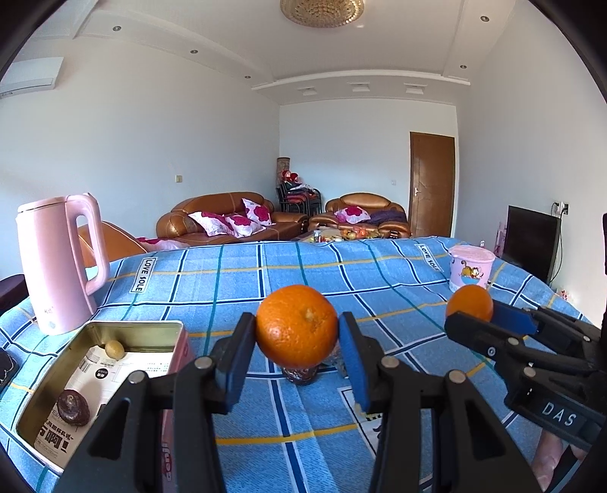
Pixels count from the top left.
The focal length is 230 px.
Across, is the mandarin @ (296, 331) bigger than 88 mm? nope
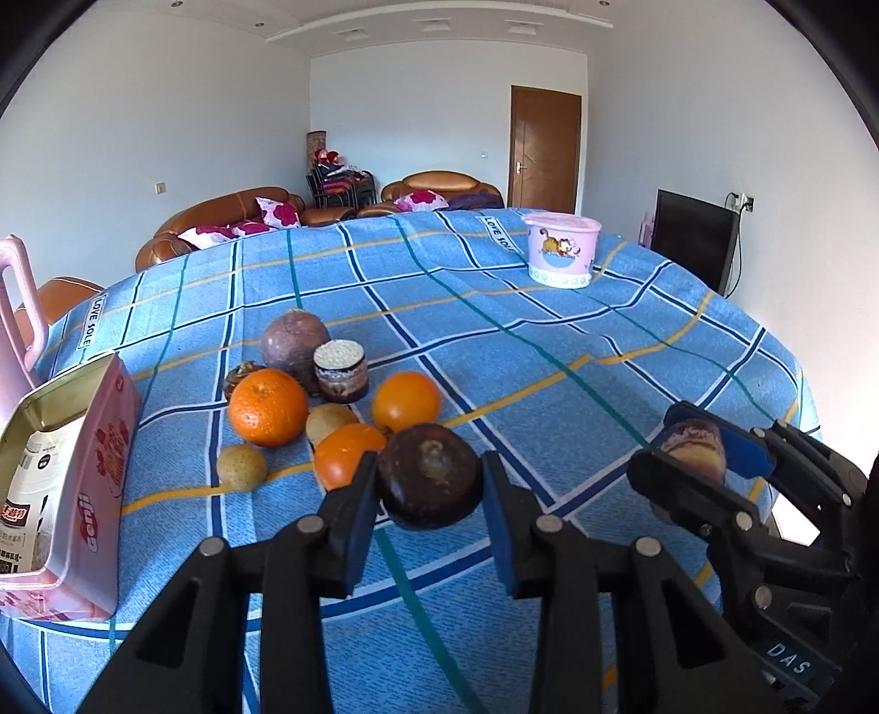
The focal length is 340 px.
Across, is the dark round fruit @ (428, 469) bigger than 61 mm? nope
